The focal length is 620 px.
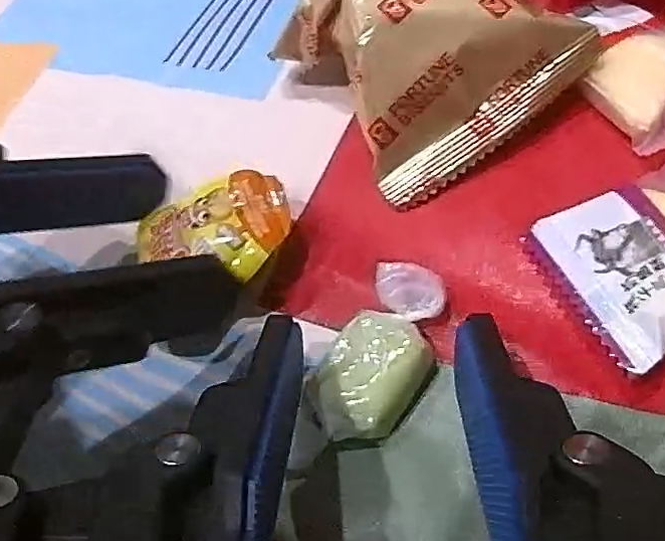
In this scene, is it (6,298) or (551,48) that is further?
(551,48)

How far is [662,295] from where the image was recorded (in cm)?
11.0

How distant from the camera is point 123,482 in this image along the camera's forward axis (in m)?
0.076

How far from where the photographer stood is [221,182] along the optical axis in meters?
0.151

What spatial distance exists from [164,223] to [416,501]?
0.086 meters

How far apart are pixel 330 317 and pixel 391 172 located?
0.038 metres

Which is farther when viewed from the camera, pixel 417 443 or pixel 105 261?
pixel 105 261

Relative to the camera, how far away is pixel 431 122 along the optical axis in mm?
144

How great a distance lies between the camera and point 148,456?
81 millimetres

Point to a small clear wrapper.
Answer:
(410,286)

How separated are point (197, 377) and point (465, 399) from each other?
65 millimetres

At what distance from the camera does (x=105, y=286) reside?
0.112m

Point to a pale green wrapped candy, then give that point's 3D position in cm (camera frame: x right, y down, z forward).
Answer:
(370, 370), at (0.7, 2.0, 12.5)

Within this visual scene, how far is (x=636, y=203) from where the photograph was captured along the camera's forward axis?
4.86 inches

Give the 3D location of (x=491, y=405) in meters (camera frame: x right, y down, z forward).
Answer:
(0.024, 0.022, 0.093)

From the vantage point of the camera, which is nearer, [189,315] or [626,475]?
[626,475]

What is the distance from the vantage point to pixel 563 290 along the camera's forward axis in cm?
12.3

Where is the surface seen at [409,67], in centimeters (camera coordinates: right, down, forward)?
(1.8, -4.7, 13.8)

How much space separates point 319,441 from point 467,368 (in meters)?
0.038
